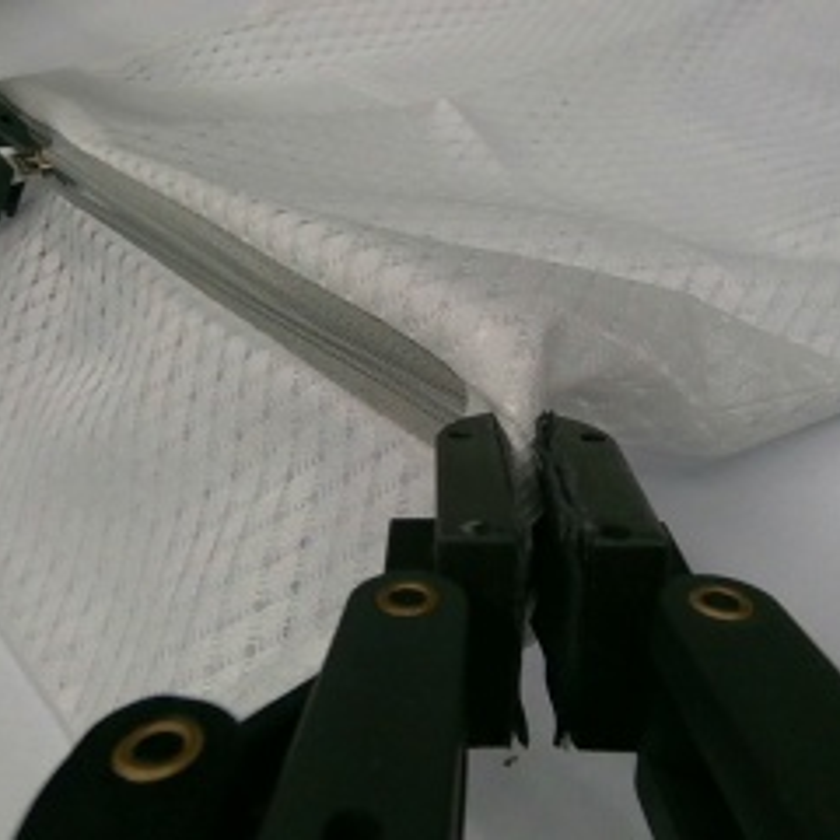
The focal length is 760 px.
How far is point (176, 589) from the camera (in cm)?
13.6
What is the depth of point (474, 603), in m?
0.07
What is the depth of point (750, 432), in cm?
16.1
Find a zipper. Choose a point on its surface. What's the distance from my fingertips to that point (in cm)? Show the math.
Where the fingertips would meet: pixel (503, 464), depth ≈ 11.2 cm
Zipper: pixel (337, 337), depth ≈ 15.3 cm
Ahead = object depth - fingertip depth = 15.3 - 11.2 = 4.1 cm
Right of the fingertips ≈ -3.0 cm
Down from the fingertips ≈ -2.3 cm
Distance = √(ahead² + right² + down²) = √(4.1² + (-3.0)² + (-2.3)²) = 5.6 cm
